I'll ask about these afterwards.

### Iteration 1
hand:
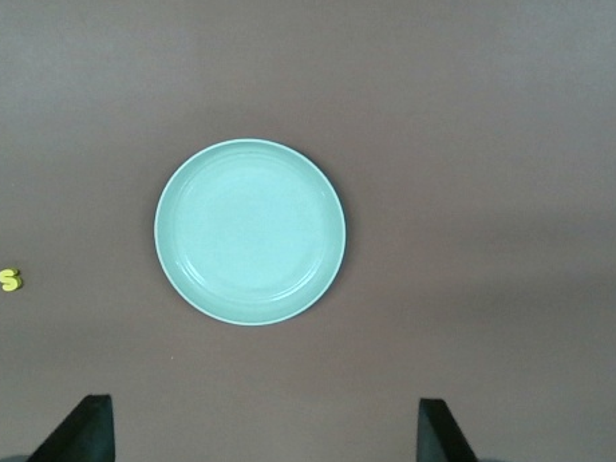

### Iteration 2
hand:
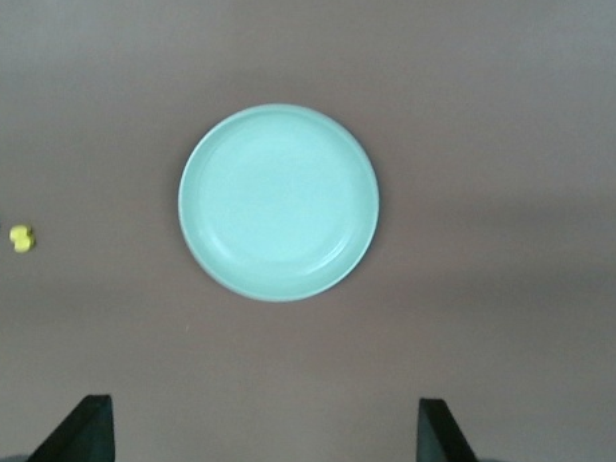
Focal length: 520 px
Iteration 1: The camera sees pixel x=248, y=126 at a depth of 54 centimeters.
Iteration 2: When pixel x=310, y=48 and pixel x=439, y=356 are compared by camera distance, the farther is pixel x=439, y=356.
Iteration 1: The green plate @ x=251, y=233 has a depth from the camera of 56 centimeters.
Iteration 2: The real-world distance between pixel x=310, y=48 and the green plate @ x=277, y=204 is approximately 16 centimeters.
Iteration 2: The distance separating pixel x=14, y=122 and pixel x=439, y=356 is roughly 52 centimeters.
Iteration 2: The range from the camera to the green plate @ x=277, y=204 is 53 centimeters.
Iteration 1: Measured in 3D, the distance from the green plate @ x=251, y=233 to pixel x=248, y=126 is 11 centimeters.
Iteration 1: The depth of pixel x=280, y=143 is 53 centimeters.
